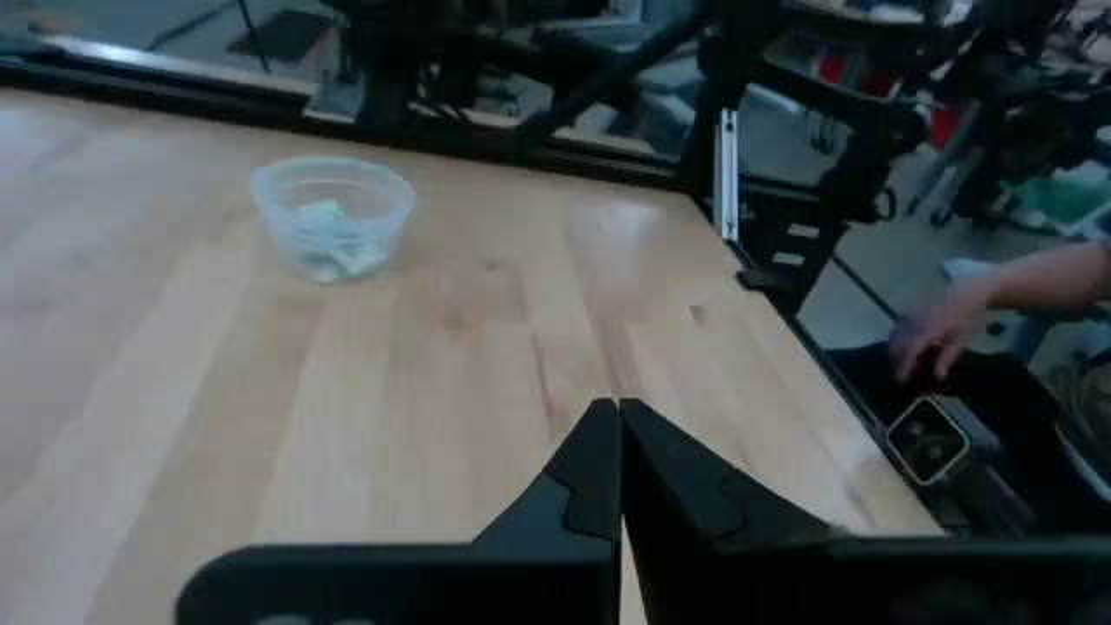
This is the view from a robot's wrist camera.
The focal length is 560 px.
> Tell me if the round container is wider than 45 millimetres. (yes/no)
Yes
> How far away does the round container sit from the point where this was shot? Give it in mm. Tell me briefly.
The round container sits about 378 millimetres away.
